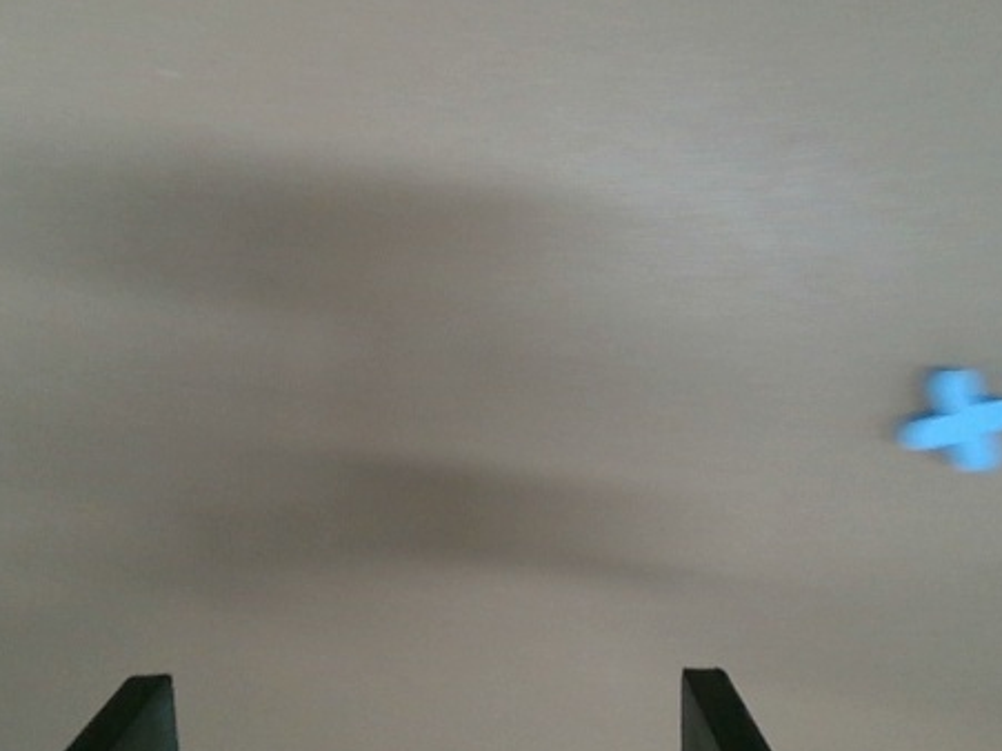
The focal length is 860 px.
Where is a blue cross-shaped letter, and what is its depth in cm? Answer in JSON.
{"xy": [965, 416], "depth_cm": 23.8}
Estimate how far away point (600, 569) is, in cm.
25.1
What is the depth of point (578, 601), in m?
0.253
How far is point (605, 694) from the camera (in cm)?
25.8
